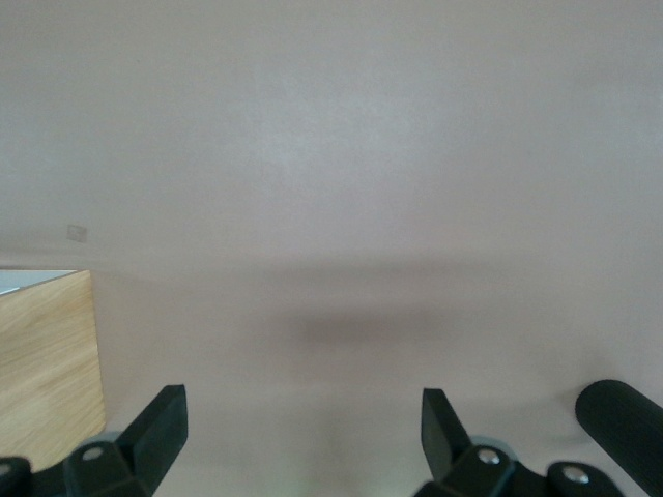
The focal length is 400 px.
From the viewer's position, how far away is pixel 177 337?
60.3 cm

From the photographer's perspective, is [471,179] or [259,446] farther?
[259,446]

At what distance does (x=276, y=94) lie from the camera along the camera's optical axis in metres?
0.543

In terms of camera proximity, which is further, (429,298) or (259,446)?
(259,446)

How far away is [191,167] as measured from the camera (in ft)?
1.844

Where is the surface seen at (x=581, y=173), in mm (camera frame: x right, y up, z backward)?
(342, 106, -549)

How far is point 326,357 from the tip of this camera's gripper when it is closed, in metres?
0.450

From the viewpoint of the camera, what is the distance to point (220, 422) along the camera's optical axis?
2.050 feet

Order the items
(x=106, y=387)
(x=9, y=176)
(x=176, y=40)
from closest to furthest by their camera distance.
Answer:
(x=176, y=40) < (x=9, y=176) < (x=106, y=387)

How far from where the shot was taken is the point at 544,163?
548mm

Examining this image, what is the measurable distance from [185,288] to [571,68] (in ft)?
2.015

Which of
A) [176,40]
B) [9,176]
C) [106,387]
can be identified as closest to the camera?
[176,40]

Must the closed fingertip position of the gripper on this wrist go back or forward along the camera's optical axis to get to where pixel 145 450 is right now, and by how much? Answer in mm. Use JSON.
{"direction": "back", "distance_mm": 47}

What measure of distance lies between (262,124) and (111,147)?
21.8 centimetres

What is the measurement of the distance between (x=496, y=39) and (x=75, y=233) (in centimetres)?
64.8

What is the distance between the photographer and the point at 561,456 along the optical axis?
0.619m

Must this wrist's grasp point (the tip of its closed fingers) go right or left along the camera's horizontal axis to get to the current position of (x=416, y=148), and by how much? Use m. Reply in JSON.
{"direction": "right", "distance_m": 0.124}

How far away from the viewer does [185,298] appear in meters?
0.593

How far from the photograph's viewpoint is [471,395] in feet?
1.990

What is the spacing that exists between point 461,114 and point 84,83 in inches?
20.43

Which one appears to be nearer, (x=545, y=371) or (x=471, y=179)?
(x=471, y=179)

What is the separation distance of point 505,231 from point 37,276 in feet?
2.113

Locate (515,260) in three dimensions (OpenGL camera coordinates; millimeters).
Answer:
(259, -15, -571)

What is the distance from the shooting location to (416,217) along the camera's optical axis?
565mm

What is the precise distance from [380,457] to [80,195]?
0.600 m

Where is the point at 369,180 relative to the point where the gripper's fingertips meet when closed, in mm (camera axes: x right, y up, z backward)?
(60, 156, -395)

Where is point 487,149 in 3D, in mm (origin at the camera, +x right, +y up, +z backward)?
(210, 138, -547)
